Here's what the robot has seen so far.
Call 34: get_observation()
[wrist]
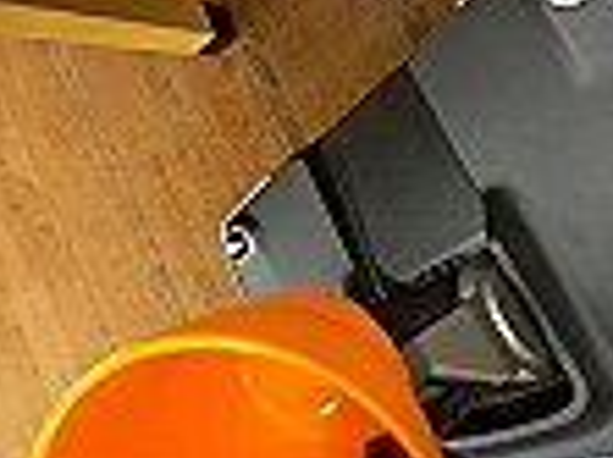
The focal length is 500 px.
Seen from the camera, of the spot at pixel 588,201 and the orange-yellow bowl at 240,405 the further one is the spot at pixel 588,201.
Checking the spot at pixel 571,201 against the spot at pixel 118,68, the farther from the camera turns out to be the spot at pixel 118,68.
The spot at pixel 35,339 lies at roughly 185 cm from the camera.
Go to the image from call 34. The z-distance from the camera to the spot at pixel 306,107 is 102 cm.
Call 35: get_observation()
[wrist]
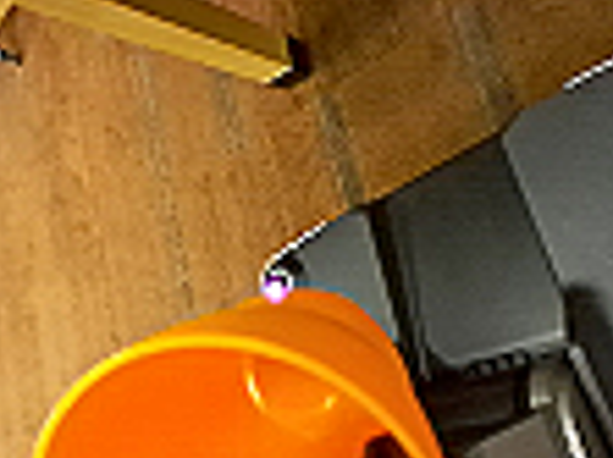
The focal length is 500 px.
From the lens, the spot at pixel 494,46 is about 81 cm away.
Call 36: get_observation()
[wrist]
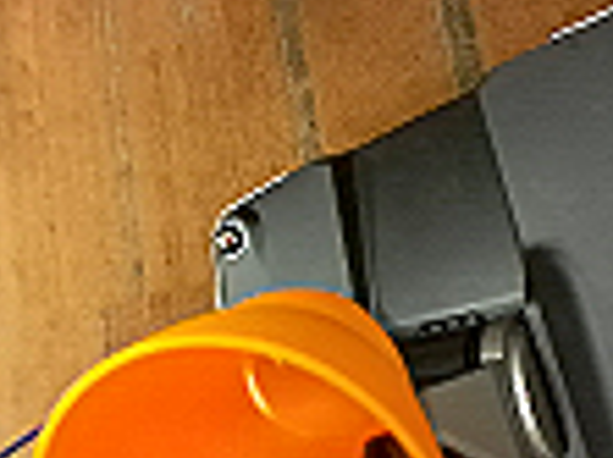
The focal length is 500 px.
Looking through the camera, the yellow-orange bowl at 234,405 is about 19 cm away.
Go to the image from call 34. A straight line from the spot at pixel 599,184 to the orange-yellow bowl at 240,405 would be 41 cm long.
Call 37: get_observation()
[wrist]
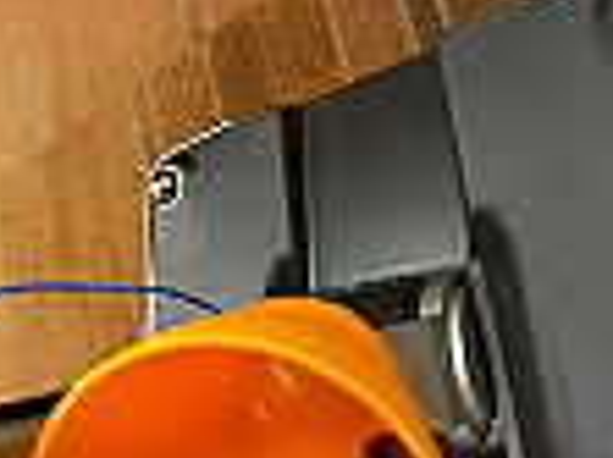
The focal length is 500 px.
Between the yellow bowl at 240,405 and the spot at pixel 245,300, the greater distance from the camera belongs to the spot at pixel 245,300.
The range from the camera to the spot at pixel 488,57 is 44 cm.
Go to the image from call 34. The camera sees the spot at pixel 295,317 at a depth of 14 cm.
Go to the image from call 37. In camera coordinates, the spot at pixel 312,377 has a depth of 18 cm.
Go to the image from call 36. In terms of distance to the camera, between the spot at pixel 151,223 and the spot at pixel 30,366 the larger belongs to the spot at pixel 30,366.
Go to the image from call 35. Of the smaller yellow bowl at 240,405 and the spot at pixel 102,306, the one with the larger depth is the spot at pixel 102,306.
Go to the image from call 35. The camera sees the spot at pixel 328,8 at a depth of 105 cm.
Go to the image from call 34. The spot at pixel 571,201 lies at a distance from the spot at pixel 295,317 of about 41 cm.
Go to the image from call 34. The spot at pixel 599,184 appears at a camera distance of 44 cm.
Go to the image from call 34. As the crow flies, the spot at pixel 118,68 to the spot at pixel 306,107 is 62 cm.
